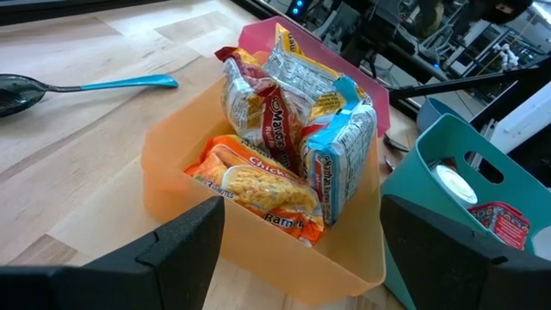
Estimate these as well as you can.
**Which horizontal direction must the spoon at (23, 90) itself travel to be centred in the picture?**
right

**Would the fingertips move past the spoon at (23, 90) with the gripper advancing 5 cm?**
no

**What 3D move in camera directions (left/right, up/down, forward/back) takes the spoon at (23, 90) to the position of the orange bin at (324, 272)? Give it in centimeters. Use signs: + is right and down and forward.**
[23.2, 13.0, -3.0]

